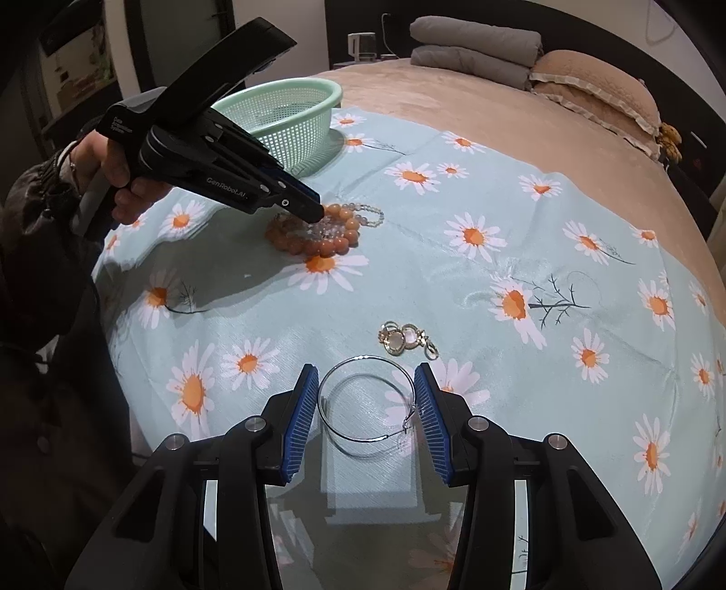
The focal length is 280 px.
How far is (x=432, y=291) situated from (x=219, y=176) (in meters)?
0.152

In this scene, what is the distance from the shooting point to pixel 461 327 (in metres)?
0.170

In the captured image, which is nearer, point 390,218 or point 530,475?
point 530,475

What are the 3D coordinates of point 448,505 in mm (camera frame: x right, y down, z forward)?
(44, 103, 108)

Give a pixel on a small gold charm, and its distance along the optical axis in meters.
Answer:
(403, 338), 0.167 meters

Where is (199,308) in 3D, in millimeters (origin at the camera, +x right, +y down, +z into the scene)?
(-122, 5, 186)

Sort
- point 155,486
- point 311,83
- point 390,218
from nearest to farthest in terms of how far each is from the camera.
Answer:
point 155,486
point 390,218
point 311,83

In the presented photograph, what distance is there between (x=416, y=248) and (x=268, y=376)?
14.4 centimetres

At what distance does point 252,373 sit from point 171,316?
0.328 ft

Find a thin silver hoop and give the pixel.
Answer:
[363, 401]

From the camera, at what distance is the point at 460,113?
0.421 m

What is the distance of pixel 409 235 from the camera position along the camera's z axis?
8.76 inches

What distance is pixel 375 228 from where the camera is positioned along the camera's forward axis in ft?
0.750

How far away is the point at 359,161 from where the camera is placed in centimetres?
29.5

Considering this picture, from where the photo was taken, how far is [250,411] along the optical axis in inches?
5.57

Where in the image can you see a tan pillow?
[598,91]

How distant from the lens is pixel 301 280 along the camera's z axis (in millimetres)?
194

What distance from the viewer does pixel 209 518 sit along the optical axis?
4.06 inches

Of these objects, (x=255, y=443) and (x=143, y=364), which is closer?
(x=255, y=443)

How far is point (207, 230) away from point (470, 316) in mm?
244
